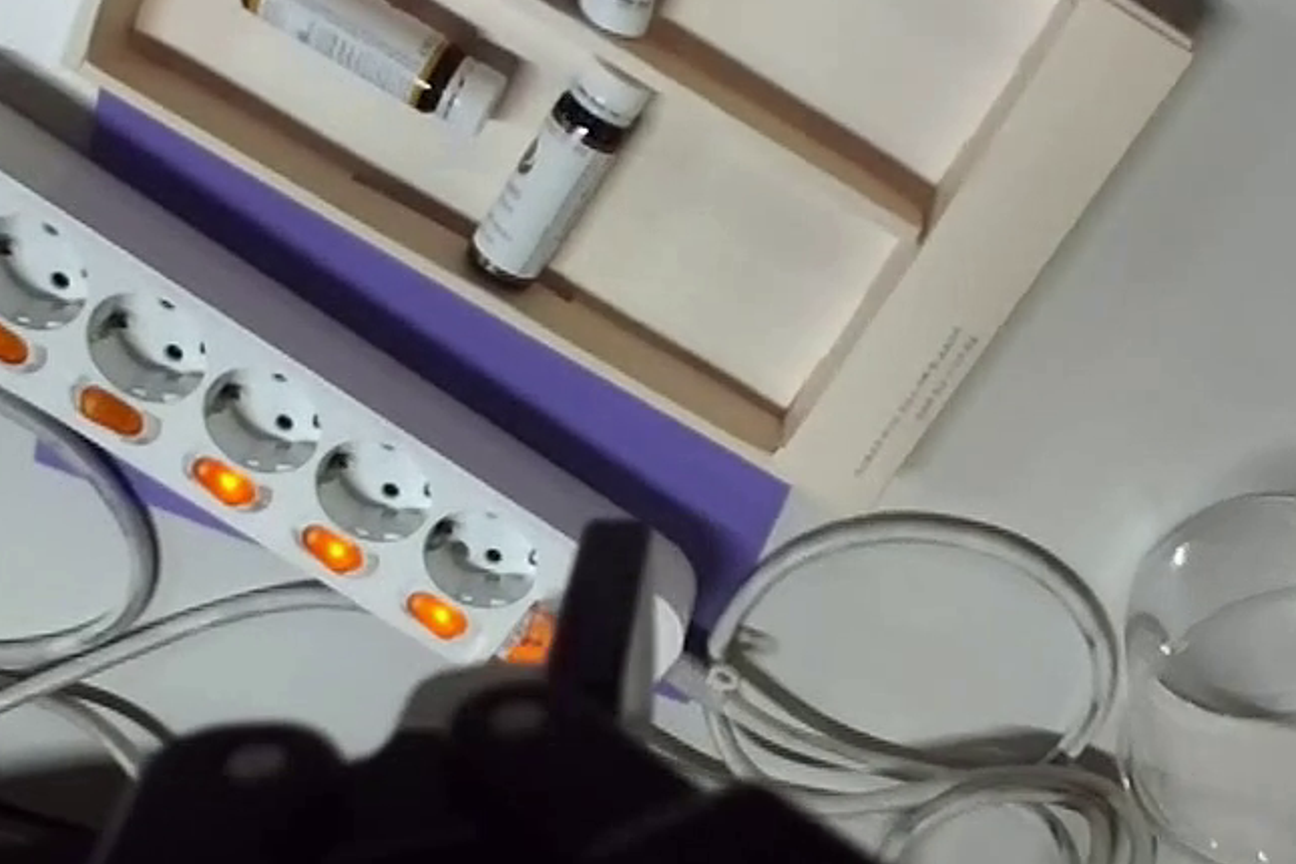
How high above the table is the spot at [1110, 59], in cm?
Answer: Its height is 3.0cm.
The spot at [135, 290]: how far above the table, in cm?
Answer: It's 4.1cm up.
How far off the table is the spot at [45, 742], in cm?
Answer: It's 0.0cm up.
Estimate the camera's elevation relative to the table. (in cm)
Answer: The camera is at 46.0cm.
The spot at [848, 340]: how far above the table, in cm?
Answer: It's 2.2cm up.
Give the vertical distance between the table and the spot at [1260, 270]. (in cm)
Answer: It's 0.0cm up.
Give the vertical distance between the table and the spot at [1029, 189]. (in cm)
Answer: It's 2.9cm up.
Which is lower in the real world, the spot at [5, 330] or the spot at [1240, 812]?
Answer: The spot at [1240, 812] is lower.
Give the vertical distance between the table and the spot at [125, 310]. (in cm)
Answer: It's 2.7cm up.
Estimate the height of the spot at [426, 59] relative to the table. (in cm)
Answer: Its height is 2.6cm.
